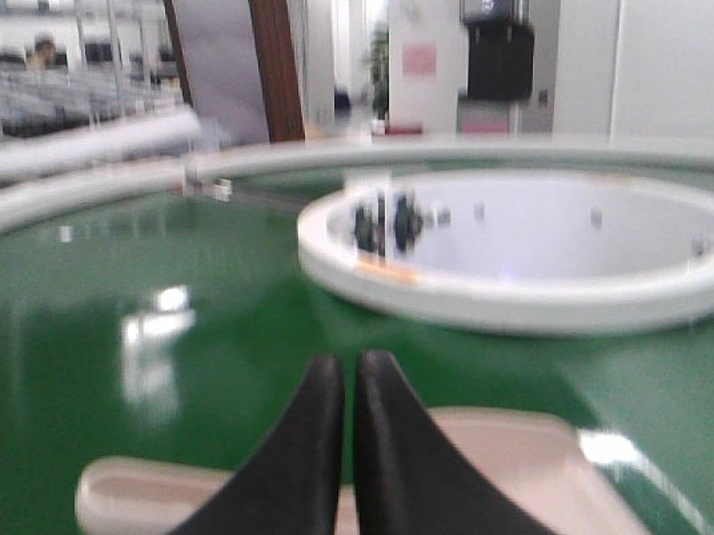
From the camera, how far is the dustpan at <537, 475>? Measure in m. 0.420 m
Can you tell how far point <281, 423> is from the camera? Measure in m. 0.101 m
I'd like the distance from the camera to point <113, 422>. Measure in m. 0.492 m
